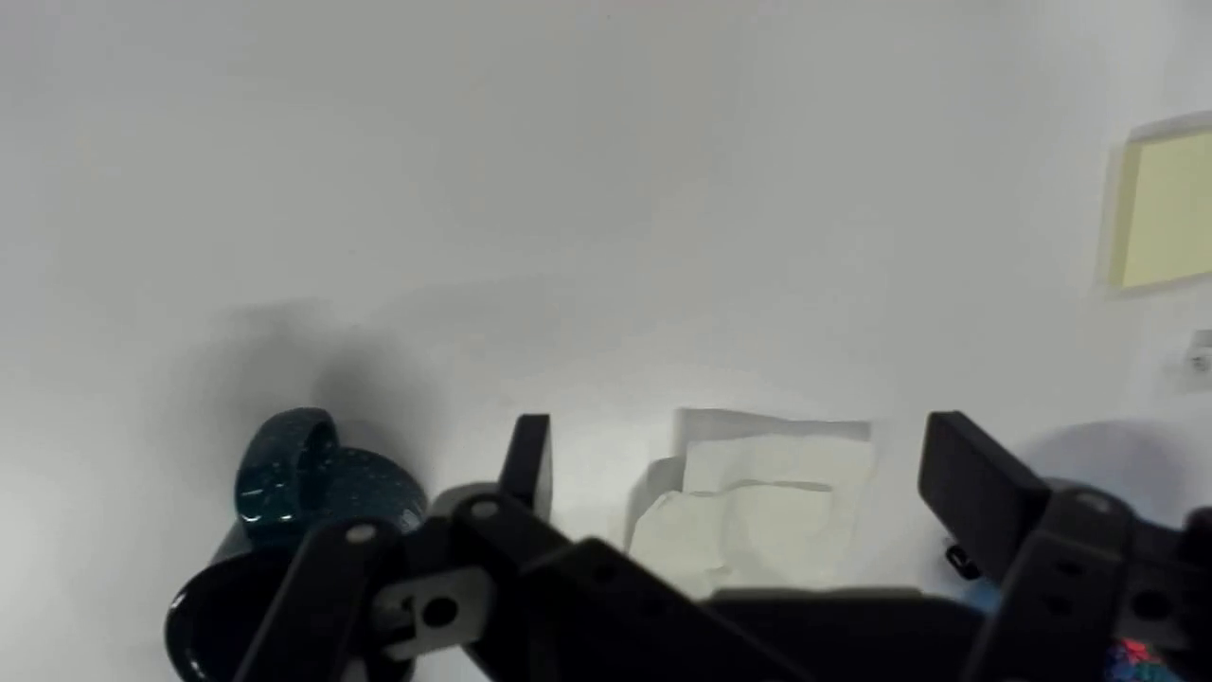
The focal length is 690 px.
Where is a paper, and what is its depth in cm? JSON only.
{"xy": [1163, 211], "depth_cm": 36.9}
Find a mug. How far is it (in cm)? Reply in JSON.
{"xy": [313, 484], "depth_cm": 33.5}
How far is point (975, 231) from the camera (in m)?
0.36
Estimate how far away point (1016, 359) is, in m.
0.40
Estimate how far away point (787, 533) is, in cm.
42.7
